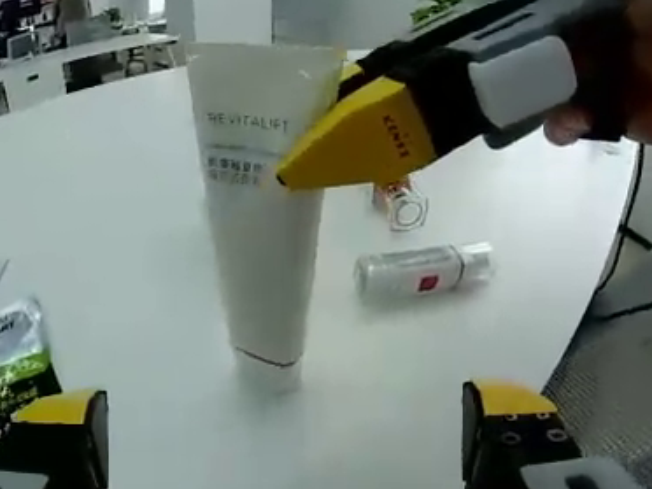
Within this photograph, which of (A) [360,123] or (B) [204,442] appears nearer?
(A) [360,123]

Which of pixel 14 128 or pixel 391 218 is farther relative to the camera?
pixel 14 128

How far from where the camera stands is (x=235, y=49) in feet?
0.352

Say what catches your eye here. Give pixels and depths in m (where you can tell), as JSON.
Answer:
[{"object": "table", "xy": [106, 183], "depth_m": 0.394}, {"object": "tube", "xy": [267, 209], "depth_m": 0.136}, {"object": "clear bottle", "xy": [423, 272]}]

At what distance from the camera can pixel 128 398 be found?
0.620ft

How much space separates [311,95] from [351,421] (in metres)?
0.174

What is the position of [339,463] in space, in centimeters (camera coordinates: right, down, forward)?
(1.0, 11.9, 17.6)

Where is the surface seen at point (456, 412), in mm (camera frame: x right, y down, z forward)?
(83, 104, 202)

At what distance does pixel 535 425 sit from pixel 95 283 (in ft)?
1.007

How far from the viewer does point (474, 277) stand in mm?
290

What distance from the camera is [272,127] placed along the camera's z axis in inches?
4.63

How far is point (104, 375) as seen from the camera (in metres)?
0.198

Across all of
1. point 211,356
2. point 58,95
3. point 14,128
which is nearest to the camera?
point 211,356

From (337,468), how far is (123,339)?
0.165 metres

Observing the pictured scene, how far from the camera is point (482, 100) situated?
89 mm

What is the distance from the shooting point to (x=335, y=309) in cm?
26.8

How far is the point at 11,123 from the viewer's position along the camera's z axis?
0.617m

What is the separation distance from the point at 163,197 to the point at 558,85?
380 millimetres
